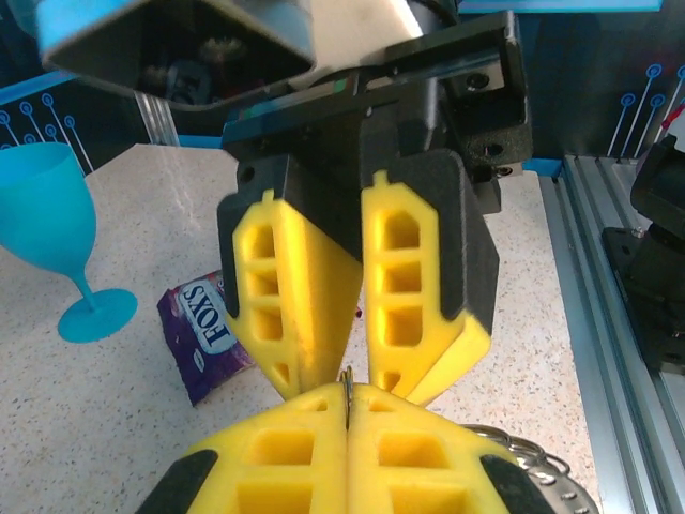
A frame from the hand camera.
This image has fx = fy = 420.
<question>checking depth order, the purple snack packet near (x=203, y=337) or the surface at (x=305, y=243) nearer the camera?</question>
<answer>The surface at (x=305, y=243) is in front.</answer>
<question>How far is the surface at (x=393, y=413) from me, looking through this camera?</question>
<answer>It's 7.6 cm away.</answer>
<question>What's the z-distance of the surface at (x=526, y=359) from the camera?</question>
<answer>Roughly 35.0 cm.</answer>
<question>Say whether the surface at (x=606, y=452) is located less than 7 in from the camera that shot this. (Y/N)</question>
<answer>N.</answer>
